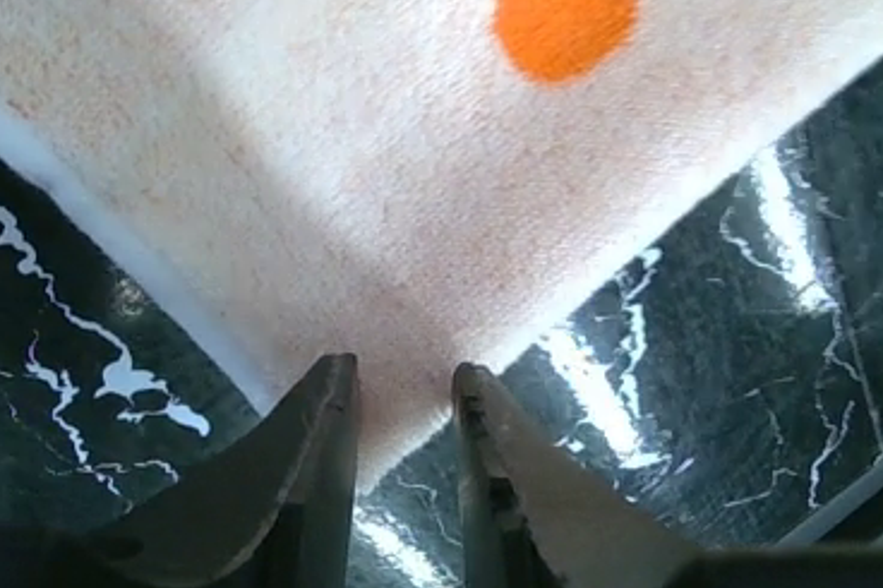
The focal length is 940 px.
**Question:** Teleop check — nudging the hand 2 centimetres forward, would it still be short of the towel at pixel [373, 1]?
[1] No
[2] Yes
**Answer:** 2

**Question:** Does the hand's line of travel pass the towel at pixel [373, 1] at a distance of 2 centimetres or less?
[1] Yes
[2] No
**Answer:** 2

